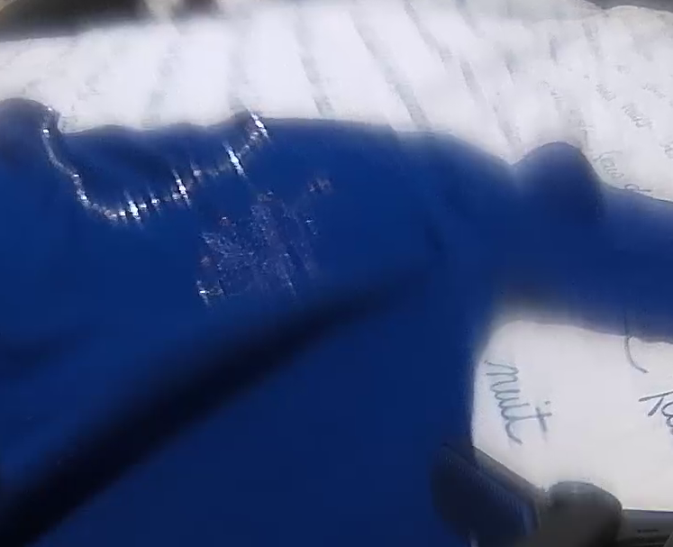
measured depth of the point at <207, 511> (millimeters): 197
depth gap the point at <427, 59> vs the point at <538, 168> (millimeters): 225
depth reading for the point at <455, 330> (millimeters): 270
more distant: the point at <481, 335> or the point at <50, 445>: point at <481, 335>
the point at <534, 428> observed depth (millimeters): 235
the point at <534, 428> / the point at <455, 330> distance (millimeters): 54
